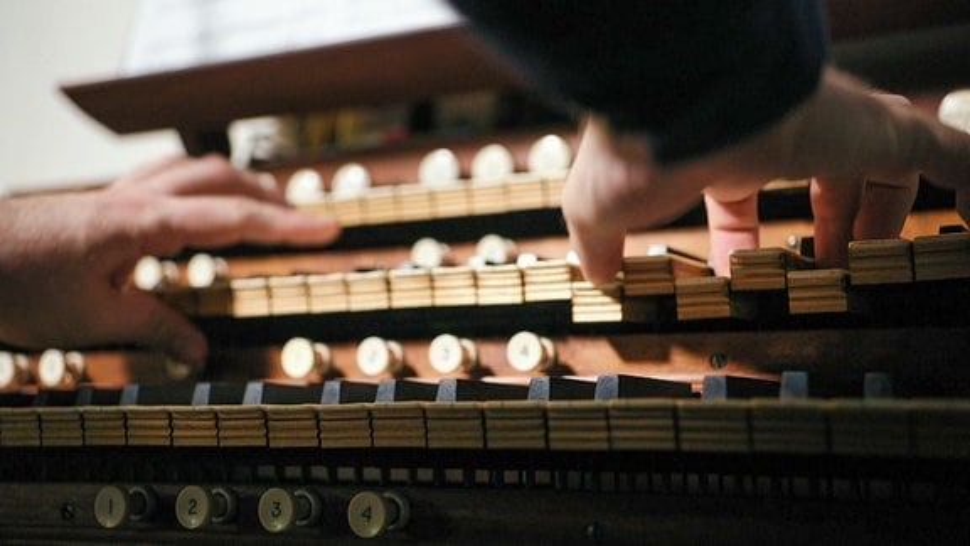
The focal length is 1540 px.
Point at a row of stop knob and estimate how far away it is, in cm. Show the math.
Location: (266, 509)
Edge pixels: (95, 506), (408, 513)
Apparent size = sqrt((408 - 95)**2 + (513 - 506)**2) = 313 px
True size ~ 12.7 cm
Depth = focal length * true size / apparent size = 1540 * 12.7 / 313 = 62.5 cm
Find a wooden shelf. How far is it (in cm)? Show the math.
Location: (292, 85)
Edge pixels: (83, 108), (507, 71)
Apparent size = sqrt((507 - 83)**2 + (108 - 71)**2) = 426 px
True size ~ 22.7 cm
Depth = focal length * true size / apparent size = 1540 * 22.7 / 426 = 82.1 cm
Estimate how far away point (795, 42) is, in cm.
48.9
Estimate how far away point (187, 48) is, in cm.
85.0
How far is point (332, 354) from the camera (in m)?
0.72
